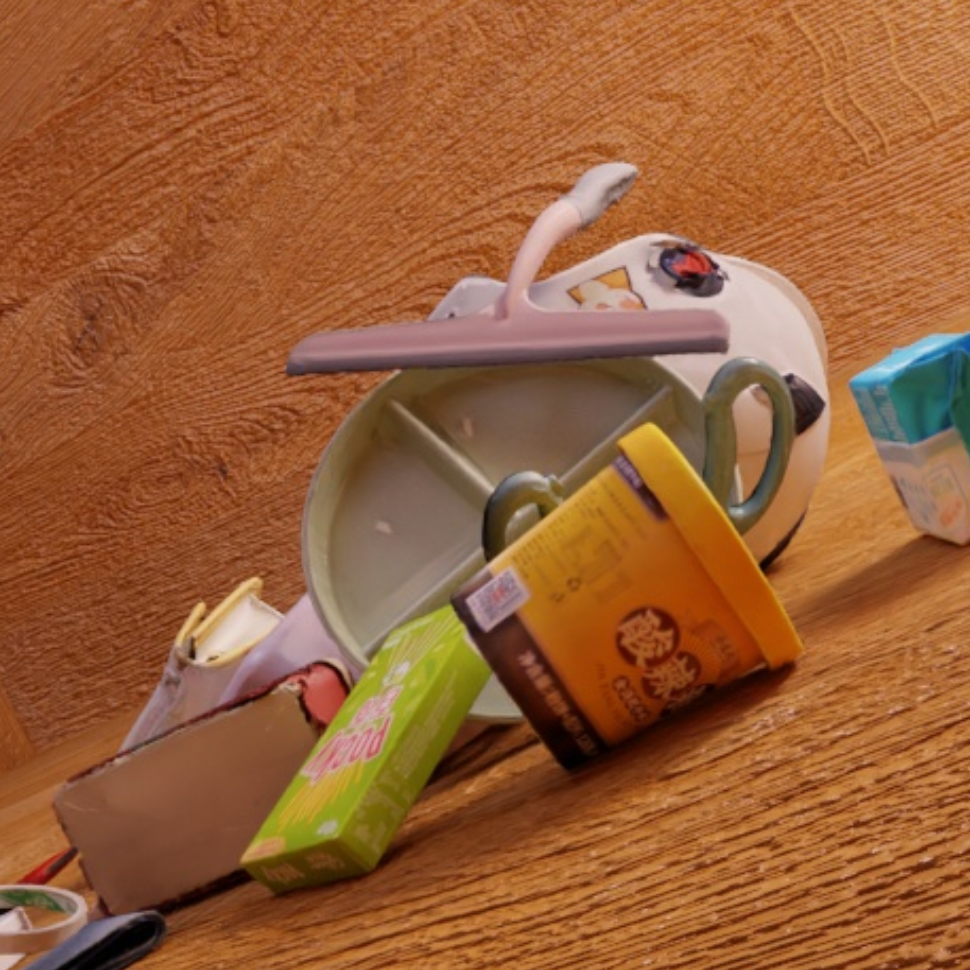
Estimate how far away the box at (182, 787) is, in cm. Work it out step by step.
Edge pixels: (56, 819), (346, 688)
Physical size ~ 16.5 cm
Apparent size = sqrt((346 - 56)**2 + (819 - 688)**2) = 318 px
Focal length ~ 1950 px
Depth = focal length * physical size / apparent size = 1950 * 16.5 / 318 = 101.2 cm
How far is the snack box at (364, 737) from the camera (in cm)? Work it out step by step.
Edge pixels: (457, 615), (274, 893)
Physical size ~ 15.5 cm
Apparent size = sqrt((457 - 274)**2 + (893 - 615)**2) = 333 px
Depth = focal length * physical size / apparent size = 1950 * 15.5 / 333 = 90.8 cm
